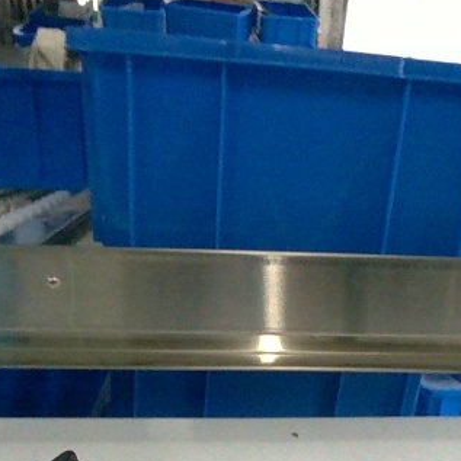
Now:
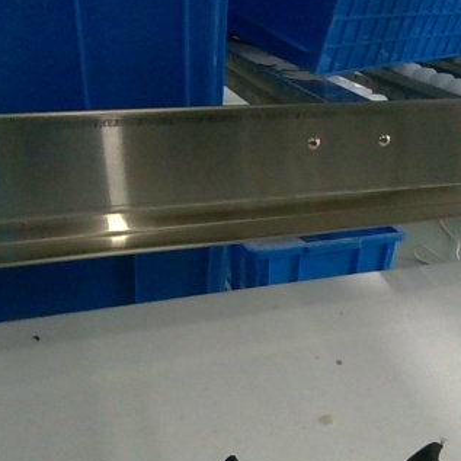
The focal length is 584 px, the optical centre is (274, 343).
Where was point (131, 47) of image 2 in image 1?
[428, 211]
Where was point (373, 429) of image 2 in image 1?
out of view
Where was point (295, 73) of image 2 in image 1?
out of view
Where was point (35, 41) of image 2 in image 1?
[360, 203]
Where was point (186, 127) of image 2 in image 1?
out of view
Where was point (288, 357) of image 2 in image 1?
out of view
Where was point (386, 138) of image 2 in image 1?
out of view
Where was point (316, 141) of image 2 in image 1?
out of view
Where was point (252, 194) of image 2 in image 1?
out of view
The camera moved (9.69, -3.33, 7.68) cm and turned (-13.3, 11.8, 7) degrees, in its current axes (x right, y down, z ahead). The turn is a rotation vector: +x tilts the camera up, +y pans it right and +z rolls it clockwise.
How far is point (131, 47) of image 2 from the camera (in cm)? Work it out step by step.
Same point in image 1: (428, 211)
Lens distortion: small
Without the rotation = (428, 211) rotated by (13.3, -11.8, -7) degrees = (285, 52)
Disparity in x = 285 - 131 = 154 px
Pixels from centre = 285 - 274 = 11 px
Depth = (focal length * move right - pixels from centre * move ahead) / disparity = (584 * 9.69 - 11 * 7.68) / 154 = (5658.96 - 84.48) / 154 = 5574.48 / 154 = 36.2 cm
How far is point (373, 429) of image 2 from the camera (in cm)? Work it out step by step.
Same point in image 1: out of view, so can't triangulate
Depth ≈ 42.3 cm
